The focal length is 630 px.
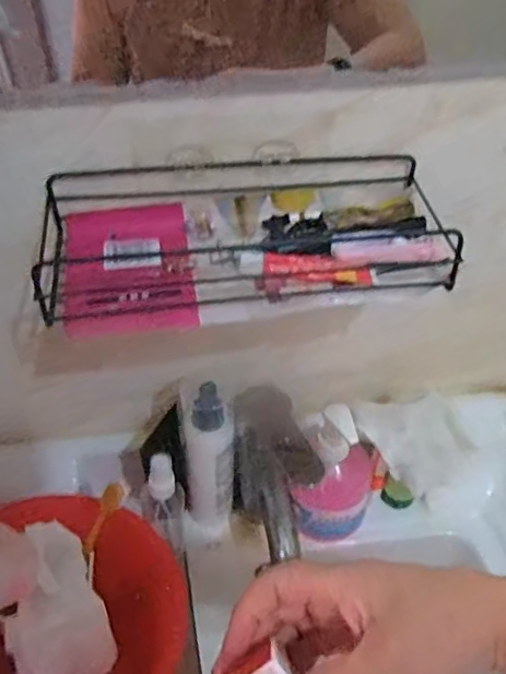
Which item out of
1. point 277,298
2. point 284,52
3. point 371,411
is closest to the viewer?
point 277,298

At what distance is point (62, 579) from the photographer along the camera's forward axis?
1.528 ft

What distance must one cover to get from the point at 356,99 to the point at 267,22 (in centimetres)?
45.3

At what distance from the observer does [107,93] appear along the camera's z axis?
1.324ft

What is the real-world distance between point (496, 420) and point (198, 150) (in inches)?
17.00

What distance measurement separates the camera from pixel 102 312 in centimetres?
40.9

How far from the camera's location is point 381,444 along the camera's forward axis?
54.8cm

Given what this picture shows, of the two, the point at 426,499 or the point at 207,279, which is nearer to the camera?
the point at 207,279

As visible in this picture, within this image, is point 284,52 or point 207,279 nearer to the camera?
point 207,279

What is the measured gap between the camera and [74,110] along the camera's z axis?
40.8 centimetres

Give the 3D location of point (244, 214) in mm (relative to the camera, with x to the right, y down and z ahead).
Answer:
(-6, -92, 476)

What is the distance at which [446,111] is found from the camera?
1.441ft

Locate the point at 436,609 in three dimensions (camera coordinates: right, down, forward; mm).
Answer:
(89, 132, 297)

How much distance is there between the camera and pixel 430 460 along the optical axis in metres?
0.58

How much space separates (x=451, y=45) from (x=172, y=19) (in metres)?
0.38

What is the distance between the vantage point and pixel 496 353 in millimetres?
652

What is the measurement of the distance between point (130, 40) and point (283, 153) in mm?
510

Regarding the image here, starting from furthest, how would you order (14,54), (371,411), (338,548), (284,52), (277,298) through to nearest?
(14,54) → (284,52) → (338,548) → (371,411) → (277,298)

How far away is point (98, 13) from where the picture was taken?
2.731 ft

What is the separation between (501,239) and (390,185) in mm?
139

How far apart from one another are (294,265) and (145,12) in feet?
1.86

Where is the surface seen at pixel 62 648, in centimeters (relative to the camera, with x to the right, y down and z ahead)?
(-13.8, 22.7, 45.5)

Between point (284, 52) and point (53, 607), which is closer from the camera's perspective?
point (53, 607)
